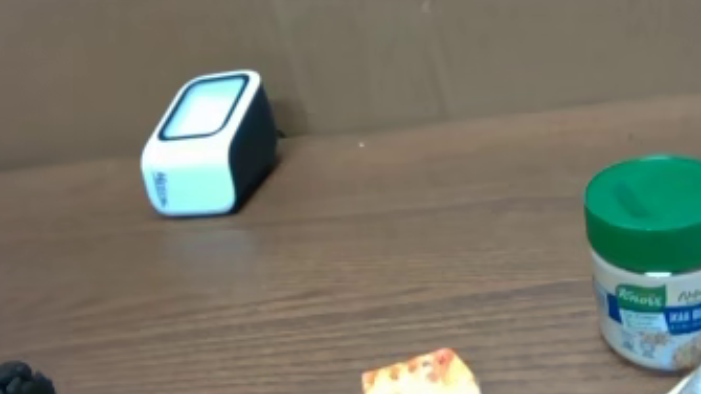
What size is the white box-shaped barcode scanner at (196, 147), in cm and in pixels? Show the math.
Real span ~ 11.8 cm
Opposite edges: (144, 156), (276, 134)
Apparent span = sqrt((276 - 144)**2 + (156 - 134)**2) = 134 px
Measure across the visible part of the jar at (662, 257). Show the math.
Real span ~ 10.1 cm
Opposite edges: (655, 155), (671, 369)
Apparent span = sqrt((671 - 655)**2 + (369 - 155)**2) = 215 px
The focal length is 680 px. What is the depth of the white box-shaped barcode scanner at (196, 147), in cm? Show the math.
Distance from the camera = focal length * real span / apparent span = 680 * 11.8 / 134 = 59.9 cm
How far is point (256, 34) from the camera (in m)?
0.669
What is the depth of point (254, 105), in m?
0.613
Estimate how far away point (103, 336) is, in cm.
46.0
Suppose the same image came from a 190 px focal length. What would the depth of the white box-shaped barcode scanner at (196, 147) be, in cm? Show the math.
Distance from the camera = focal length * real span / apparent span = 190 * 11.8 / 134 = 16.7 cm
